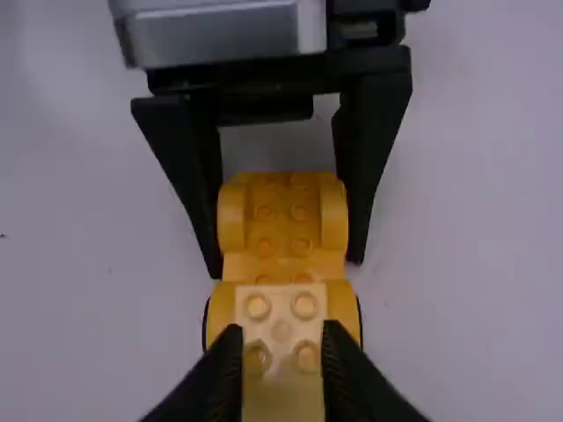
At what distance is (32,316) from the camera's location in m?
0.164

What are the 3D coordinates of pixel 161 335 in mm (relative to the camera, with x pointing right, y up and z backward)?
(-55, -55, -157)

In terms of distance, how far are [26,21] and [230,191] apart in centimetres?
27.6

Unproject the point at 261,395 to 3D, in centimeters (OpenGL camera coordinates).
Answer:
(-0.7, -5.8, -11.1)

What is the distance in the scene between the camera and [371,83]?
0.397ft

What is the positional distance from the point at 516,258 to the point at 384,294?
66 mm

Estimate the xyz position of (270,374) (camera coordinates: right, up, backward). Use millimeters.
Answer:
(-4, -52, -112)

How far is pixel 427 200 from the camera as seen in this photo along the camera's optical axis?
0.593ft

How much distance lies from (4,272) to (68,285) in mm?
37

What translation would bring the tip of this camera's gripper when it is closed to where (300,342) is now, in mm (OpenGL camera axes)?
(5, -8, -20)

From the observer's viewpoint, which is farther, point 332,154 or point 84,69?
point 84,69

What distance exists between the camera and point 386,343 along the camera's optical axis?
0.149 meters

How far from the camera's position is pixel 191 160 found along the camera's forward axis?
0.130 metres

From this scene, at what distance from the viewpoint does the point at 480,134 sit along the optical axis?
199 millimetres

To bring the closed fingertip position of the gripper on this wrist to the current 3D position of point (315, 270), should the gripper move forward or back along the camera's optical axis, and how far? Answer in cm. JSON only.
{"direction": "forward", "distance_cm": 4.8}

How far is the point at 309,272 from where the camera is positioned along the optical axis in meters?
0.143

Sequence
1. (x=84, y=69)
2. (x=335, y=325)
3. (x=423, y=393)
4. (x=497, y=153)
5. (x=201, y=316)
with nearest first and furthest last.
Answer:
(x=335, y=325), (x=423, y=393), (x=201, y=316), (x=497, y=153), (x=84, y=69)

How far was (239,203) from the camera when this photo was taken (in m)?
0.142

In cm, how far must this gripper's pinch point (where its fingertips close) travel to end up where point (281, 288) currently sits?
2.8

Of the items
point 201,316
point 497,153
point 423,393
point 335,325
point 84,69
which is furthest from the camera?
point 84,69

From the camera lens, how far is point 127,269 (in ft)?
0.567

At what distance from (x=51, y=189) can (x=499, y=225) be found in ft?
0.807

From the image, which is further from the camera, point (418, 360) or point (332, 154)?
point (332, 154)

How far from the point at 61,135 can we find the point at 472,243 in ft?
0.818

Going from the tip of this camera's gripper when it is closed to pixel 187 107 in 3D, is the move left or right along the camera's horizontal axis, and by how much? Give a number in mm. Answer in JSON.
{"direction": "left", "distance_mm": 34}

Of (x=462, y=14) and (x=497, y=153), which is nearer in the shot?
(x=497, y=153)

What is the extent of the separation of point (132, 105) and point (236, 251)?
6.8 cm
